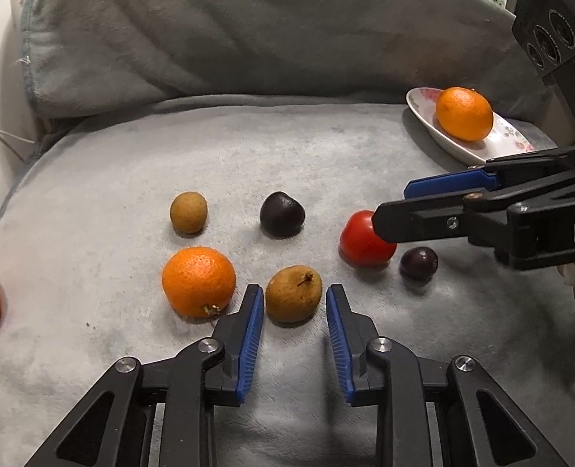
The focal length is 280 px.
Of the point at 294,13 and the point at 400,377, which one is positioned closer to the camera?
the point at 400,377

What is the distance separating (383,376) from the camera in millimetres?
70

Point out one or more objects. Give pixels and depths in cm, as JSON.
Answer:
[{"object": "mandarin", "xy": [199, 279], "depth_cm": 11.9}, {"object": "tomato", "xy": [361, 246], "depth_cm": 14.9}, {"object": "dark fruit", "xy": [282, 214], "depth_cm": 16.4}, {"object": "round brown fruit", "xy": [189, 212], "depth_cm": 16.1}, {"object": "folded grey blanket", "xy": [255, 25], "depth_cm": 21.2}]

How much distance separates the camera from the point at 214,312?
0.418 feet

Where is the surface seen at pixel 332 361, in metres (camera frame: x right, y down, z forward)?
(0.021, 0.062, 0.123)

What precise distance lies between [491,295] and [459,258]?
3.6 centimetres

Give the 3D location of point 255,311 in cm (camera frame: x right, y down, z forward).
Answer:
(-1.2, 3.0, 10.3)

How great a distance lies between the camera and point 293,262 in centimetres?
16.1

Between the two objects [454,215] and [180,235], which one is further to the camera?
[180,235]

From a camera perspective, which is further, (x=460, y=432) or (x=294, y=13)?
(x=294, y=13)

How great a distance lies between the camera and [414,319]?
0.450ft

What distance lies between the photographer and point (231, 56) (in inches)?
9.35

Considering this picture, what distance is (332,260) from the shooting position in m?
0.163

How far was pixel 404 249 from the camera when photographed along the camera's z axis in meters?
0.169

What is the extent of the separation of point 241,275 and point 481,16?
42.3 centimetres

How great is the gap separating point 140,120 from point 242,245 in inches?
8.10

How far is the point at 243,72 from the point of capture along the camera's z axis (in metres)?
0.258

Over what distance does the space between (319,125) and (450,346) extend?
22.4cm
